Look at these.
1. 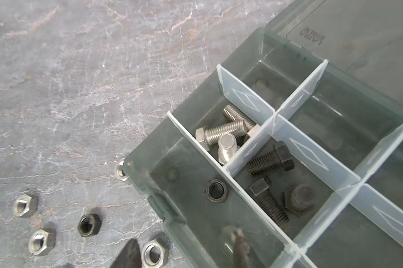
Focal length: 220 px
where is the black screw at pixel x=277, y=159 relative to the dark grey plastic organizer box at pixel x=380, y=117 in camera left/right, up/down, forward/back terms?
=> left: 8.0 cm; down: 3.5 cm; forward: 1.6 cm
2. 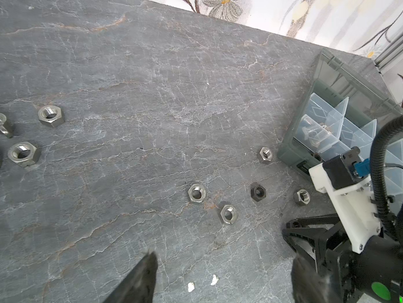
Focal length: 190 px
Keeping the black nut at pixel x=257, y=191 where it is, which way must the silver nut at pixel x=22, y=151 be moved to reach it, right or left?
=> right
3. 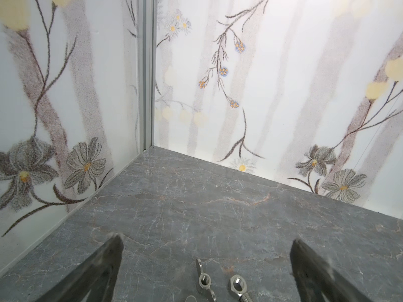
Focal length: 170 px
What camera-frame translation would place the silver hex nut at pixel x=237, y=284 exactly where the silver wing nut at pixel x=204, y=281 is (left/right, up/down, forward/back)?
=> left: 4.8 cm; up: 1.2 cm; back: 1.1 cm
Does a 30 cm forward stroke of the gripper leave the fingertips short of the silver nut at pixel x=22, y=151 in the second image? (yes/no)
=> no
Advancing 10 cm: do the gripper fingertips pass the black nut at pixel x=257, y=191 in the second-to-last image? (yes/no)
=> no
